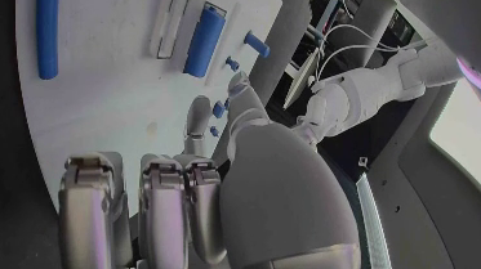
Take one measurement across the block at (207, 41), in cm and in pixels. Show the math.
True span ≈ 2.5 cm
Opposite edges: (193, 36), (216, 45)
Span in pixels = √((216 − 193)² + (45 − 36)²) = 25 px
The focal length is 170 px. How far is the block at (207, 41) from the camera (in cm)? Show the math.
Distance from the camera = focal length × true span ÷ span in pixels = 170 × 2.5 ÷ 25 = 17.0 cm
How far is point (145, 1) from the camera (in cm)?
11.7
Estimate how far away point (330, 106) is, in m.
0.329
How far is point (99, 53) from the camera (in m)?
0.109
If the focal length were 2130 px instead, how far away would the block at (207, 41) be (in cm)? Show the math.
Distance from the camera = focal length × true span ÷ span in pixels = 2130 × 2.5 ÷ 25 = 213.0 cm
